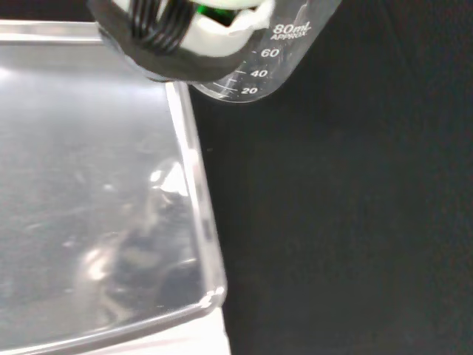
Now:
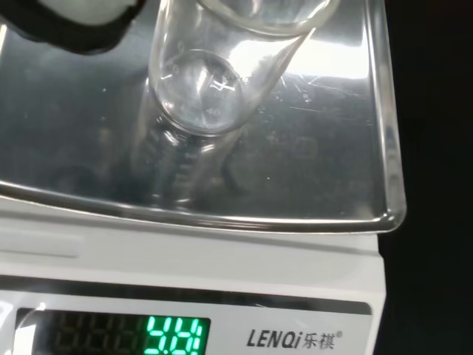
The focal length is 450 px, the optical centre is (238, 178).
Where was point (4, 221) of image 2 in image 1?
out of view
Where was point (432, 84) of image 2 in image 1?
[261, 136]
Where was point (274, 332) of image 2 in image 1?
out of view
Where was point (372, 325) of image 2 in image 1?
out of view
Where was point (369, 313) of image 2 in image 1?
out of view
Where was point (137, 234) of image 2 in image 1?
out of view
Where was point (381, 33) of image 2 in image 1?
[187, 102]
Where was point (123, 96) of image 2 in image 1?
out of view
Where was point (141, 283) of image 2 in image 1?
out of view
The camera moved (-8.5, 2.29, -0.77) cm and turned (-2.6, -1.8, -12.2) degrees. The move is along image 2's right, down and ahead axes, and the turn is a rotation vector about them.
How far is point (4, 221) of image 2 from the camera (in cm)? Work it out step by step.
Same point in image 1: out of view, so can't triangulate
Estimated depth ≈ 17.8 cm
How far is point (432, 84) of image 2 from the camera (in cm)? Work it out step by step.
Same point in image 1: (261, 136)
Lens distortion: small
Without the rotation = (261, 136) rotated by (2.6, 1.8, 12.2) degrees = (286, 123)
Disparity in x = 286 - 432 = -146 px
Pixels from centre = 286 - 238 = 48 px
Depth = (focal length · move right - pixels from centre · move ahead) / disparity = (450 · (-8.5) - 48 · (-0.77)) / (-146) = (-3825 - (-36.96)) / (-146) = -3788.04 / (-146) = 25.9 cm
